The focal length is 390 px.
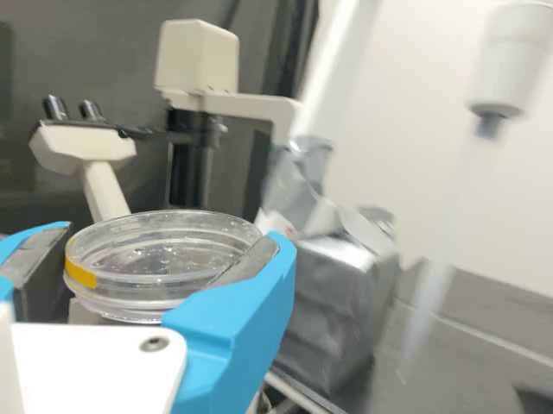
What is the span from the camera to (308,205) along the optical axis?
31.8cm

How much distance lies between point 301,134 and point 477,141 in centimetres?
12.6

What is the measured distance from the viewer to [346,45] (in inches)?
11.97

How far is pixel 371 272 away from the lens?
0.287m

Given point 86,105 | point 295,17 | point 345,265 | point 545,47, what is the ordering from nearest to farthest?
1. point 545,47
2. point 345,265
3. point 86,105
4. point 295,17

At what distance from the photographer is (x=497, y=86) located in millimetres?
200

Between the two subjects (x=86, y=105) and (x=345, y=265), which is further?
(x=86, y=105)

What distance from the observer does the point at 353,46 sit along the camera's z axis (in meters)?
0.309

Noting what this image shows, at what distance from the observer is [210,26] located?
361 mm

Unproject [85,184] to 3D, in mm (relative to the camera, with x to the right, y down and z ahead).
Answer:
(-255, -30, 523)

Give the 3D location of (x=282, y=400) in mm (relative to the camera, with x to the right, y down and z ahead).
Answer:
(4, 158, 317)

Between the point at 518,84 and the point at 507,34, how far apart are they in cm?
2.7

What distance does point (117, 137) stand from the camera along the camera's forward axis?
56.7 cm

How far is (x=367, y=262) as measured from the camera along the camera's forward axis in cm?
28.3

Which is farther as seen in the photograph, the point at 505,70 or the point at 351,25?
the point at 351,25

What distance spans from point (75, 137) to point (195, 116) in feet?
0.717

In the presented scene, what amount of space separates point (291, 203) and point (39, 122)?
1.242ft

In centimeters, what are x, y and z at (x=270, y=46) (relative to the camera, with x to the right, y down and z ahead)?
(-1.9, -46.1, 112.1)

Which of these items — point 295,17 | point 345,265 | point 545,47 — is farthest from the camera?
point 295,17

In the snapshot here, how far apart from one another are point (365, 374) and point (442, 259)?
0.165m

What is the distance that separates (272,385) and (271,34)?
101.8cm

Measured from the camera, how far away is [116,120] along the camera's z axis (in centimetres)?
81.8

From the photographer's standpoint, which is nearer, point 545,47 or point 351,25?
point 545,47
